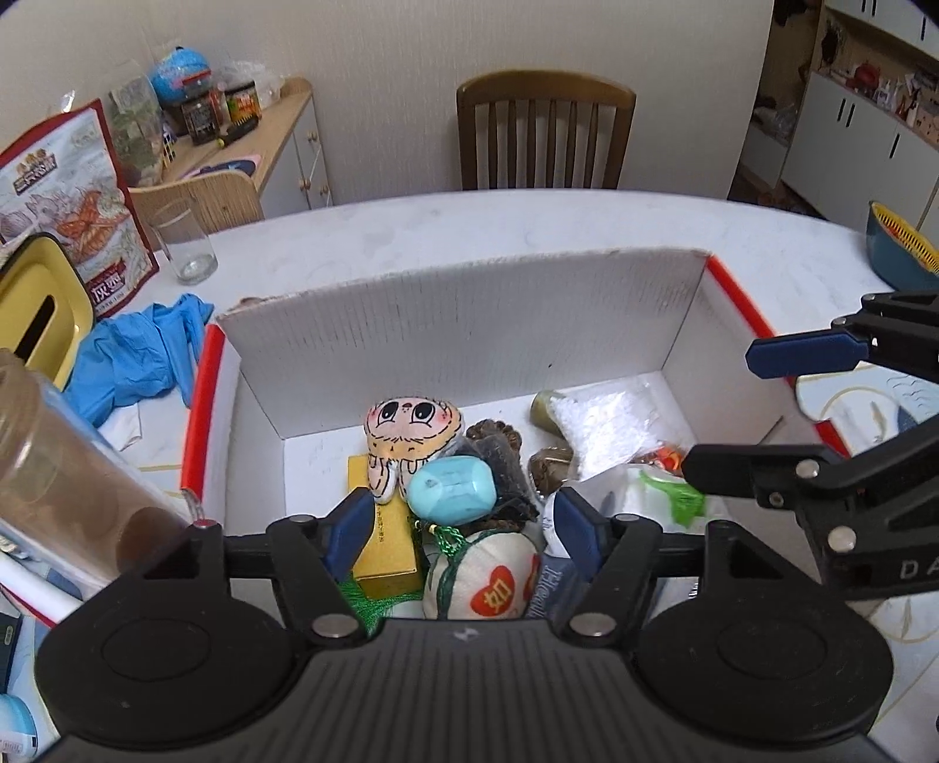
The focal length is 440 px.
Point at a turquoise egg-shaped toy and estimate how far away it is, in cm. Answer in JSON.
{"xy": [450, 490], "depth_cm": 18.4}
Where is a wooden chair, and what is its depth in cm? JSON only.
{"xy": [545, 90], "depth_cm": 85.3}
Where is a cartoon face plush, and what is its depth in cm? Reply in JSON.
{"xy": [410, 431], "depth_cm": 20.7}
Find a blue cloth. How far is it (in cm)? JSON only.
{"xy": [135, 358], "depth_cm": 28.1}
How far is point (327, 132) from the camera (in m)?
0.911
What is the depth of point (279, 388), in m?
0.238
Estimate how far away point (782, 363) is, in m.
0.147
